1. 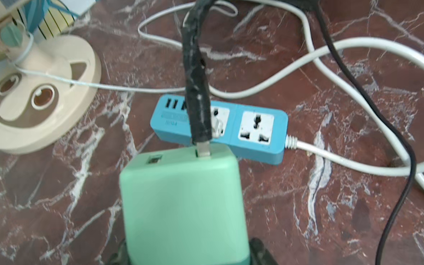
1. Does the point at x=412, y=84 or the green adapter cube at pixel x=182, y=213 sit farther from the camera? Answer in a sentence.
From the camera's viewpoint, the farther of the point at x=412, y=84 and the green adapter cube at pixel x=182, y=213 is the point at x=412, y=84.
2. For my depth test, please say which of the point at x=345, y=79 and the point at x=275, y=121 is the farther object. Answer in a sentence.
As for the point at x=345, y=79 and the point at x=275, y=121, the farther away is the point at x=345, y=79.
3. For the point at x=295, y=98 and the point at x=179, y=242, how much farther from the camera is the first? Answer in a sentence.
The depth of the point at x=295, y=98 exceeds that of the point at x=179, y=242 by 9.2 inches.
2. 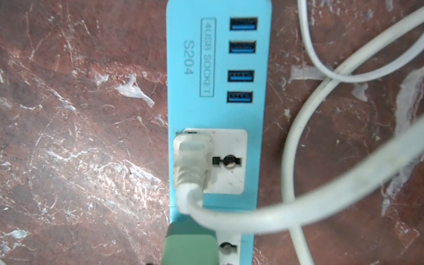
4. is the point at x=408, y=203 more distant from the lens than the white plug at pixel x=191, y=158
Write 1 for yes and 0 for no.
1
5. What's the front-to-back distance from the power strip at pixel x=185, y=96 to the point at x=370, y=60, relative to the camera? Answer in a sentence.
Along the optical axis, the point at x=370, y=60 is offset behind the power strip at pixel x=185, y=96 by 1.2 inches.
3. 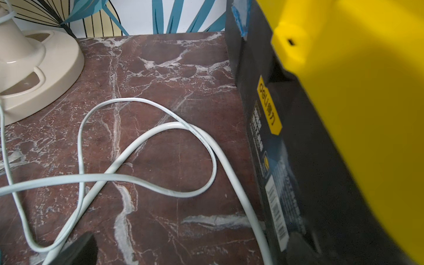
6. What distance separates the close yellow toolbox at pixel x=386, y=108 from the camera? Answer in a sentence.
The distance between the camera and the close yellow toolbox at pixel x=386, y=108 comes out to 2.2 inches.
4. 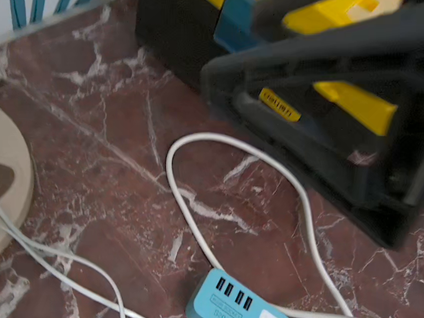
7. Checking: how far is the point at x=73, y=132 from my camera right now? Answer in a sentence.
From the viewpoint of this photo, the point at x=73, y=132 is 15.5 inches away.
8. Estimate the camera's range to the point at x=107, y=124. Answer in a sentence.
Along the camera's viewing axis, the point at x=107, y=124 is 16.3 inches out.
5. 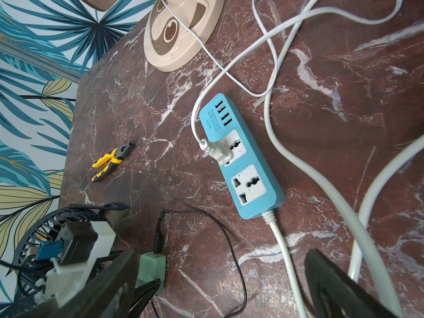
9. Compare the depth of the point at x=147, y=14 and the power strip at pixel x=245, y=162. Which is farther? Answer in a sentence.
From the camera's viewpoint, the farther of the point at x=147, y=14 and the power strip at pixel x=245, y=162 is the point at x=147, y=14.
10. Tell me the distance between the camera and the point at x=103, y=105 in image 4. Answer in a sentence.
The picture puts the point at x=103, y=105 in image 4 at a depth of 16.9 inches.
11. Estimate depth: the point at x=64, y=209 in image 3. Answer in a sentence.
The point at x=64, y=209 in image 3 appears at a camera distance of 6.5 inches.
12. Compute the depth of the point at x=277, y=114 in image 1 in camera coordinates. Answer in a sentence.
From where the picture was taken, the point at x=277, y=114 in image 1 is about 10.7 inches away.
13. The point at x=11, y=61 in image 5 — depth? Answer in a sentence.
The depth of the point at x=11, y=61 in image 5 is 25.3 inches.
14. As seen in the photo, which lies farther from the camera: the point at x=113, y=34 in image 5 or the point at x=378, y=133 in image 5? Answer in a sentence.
Of the point at x=113, y=34 in image 5 and the point at x=378, y=133 in image 5, the one sitting further away is the point at x=113, y=34 in image 5.
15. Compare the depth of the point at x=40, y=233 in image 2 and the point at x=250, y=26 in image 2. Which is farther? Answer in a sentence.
From the camera's viewpoint, the farther of the point at x=40, y=233 in image 2 and the point at x=250, y=26 in image 2 is the point at x=40, y=233 in image 2.
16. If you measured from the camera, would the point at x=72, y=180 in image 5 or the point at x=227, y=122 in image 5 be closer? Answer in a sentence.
Depth-wise, of the point at x=72, y=180 in image 5 and the point at x=227, y=122 in image 5, the nearer is the point at x=227, y=122 in image 5.
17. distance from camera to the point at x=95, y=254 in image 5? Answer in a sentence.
The z-distance from the camera to the point at x=95, y=254 in image 5 is 8.5 inches.
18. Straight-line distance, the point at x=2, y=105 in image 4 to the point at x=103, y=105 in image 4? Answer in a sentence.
distance from the point at x=2, y=105 in image 4 to the point at x=103, y=105 in image 4 is roughly 4.7 inches
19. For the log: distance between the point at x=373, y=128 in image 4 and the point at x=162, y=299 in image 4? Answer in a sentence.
The vector from the point at x=373, y=128 in image 4 to the point at x=162, y=299 in image 4 has a length of 10.2 inches.
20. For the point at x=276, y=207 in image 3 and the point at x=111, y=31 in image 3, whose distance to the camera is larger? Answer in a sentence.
When the point at x=276, y=207 in image 3 and the point at x=111, y=31 in image 3 are compared by camera distance, the farther is the point at x=111, y=31 in image 3.
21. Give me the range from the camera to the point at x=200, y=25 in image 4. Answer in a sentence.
The z-distance from the camera to the point at x=200, y=25 in image 4 is 16.2 inches.
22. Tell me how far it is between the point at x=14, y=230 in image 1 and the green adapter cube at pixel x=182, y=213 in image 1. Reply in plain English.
Straight-line distance, the point at x=14, y=230 in image 1 to the green adapter cube at pixel x=182, y=213 in image 1: 13.6 inches.
